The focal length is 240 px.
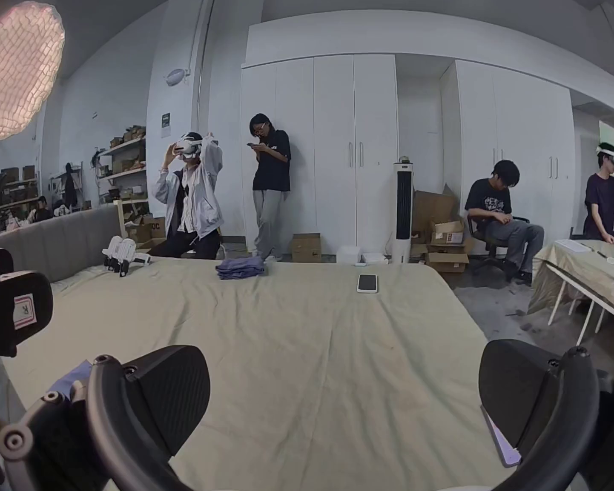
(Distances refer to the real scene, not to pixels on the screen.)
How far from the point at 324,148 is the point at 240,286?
1983mm

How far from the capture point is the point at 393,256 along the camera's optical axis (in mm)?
2303

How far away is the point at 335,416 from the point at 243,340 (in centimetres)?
33.9

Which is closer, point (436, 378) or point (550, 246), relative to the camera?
point (436, 378)

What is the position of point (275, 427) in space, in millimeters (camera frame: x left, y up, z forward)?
(70, -336, 368)

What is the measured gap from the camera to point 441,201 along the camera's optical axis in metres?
2.260

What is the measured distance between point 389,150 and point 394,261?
3.825ft

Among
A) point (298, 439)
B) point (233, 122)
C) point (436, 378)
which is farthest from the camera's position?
point (233, 122)

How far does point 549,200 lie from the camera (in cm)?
191.4

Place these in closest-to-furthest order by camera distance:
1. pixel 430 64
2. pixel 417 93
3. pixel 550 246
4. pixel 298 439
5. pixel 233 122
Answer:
pixel 298 439 < pixel 550 246 < pixel 430 64 < pixel 417 93 < pixel 233 122

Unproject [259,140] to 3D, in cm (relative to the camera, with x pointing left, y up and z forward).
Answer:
(53.3, 111.4, 241.7)

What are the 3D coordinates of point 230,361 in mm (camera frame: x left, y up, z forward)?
(195, -287, 546)

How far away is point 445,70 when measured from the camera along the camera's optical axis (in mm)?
2167

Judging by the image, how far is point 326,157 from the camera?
8.164ft

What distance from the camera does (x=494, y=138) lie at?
76.82 inches

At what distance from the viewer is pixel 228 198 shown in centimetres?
334.6

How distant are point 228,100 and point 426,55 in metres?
2.686

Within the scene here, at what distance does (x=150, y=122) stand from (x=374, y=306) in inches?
157.73

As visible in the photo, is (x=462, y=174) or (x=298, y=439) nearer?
(x=298, y=439)

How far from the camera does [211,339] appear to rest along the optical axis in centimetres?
63.1

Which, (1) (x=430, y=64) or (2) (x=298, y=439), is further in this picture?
(1) (x=430, y=64)

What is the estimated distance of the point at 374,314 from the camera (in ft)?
2.349

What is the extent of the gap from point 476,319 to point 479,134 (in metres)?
2.025
